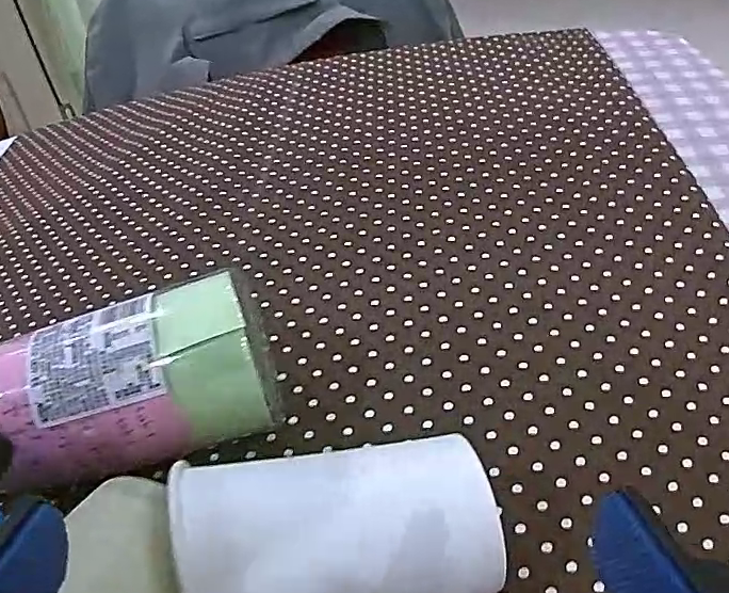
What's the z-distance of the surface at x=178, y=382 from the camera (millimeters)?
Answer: 226 mm.
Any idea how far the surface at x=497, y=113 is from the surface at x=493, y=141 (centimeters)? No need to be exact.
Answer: 4 cm.
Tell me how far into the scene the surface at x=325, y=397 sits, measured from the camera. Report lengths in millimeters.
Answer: 277 mm.
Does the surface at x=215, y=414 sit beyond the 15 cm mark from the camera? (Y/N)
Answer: Y.
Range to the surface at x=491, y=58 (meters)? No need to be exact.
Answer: 0.52 m.
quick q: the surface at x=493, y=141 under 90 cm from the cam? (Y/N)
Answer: Y.
